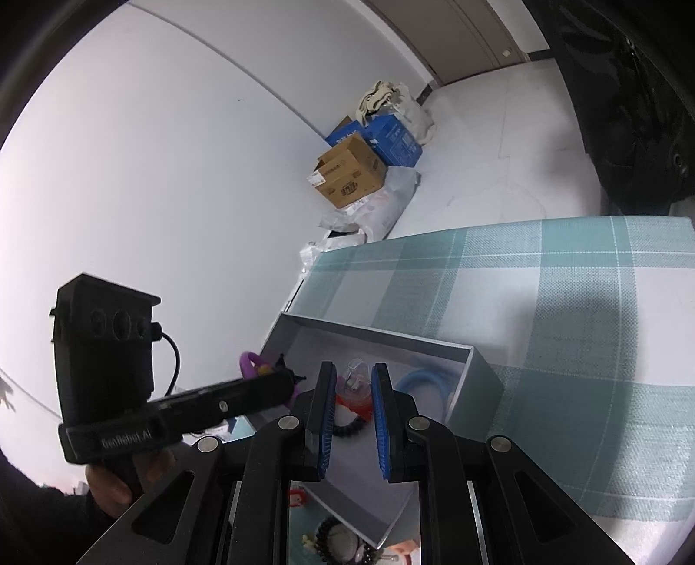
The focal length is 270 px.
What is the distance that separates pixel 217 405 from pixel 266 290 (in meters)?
1.05

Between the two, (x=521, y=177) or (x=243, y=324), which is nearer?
(x=521, y=177)

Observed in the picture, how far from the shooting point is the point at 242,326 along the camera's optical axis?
3.458 ft

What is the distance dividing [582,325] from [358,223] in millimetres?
995

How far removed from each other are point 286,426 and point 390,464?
0.109ft

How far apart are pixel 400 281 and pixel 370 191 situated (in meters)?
0.92

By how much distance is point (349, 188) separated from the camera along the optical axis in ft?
3.51

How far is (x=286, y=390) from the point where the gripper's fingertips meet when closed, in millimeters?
39

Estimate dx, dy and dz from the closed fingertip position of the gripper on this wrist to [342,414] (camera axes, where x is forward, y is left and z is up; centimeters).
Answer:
(7.5, 1.1, -5.5)

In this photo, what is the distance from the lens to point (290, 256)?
3.795ft

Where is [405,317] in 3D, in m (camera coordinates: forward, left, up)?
(0.223, -0.042, -0.014)

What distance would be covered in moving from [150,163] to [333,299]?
3.317 feet

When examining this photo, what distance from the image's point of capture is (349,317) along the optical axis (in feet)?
0.89

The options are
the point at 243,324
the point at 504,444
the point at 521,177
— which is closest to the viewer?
the point at 504,444

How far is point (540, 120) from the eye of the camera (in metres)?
0.76

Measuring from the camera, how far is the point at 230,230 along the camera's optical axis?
3.201 ft

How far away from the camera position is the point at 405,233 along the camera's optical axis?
0.99 meters

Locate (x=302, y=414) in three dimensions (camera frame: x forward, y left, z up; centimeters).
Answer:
(8.4, 1.8, -3.9)

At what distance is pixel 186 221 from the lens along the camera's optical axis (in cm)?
85.5

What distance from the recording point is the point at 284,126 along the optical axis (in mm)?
1033

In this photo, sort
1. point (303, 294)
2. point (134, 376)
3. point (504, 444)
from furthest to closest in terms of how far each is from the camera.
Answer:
point (303, 294)
point (134, 376)
point (504, 444)

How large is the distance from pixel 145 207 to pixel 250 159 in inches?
19.24

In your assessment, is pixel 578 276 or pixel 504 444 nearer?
pixel 504 444

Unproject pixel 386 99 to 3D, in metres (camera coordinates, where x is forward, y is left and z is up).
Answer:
(1.043, -0.157, 0.998)

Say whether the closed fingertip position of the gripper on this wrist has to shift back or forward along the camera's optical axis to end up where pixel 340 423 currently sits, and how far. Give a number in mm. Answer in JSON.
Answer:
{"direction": "forward", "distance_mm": 71}

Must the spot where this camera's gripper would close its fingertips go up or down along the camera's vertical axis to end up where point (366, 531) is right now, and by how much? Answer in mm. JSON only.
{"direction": "down", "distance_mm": 64}

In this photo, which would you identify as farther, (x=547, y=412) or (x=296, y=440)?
(x=547, y=412)
